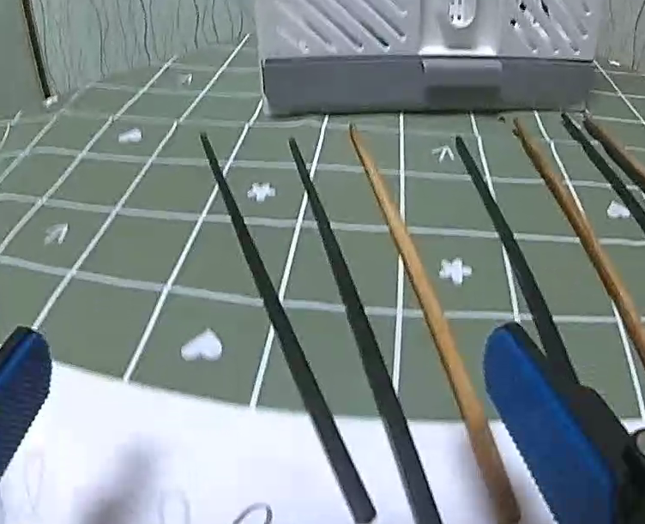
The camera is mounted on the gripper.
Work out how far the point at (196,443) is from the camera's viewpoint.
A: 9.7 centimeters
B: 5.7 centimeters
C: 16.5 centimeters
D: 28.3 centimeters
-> C
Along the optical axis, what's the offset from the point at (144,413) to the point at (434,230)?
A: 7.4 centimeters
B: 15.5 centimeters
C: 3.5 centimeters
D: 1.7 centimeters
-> A
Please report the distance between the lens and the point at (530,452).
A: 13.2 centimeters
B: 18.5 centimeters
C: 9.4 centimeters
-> C
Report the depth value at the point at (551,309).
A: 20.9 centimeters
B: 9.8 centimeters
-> A
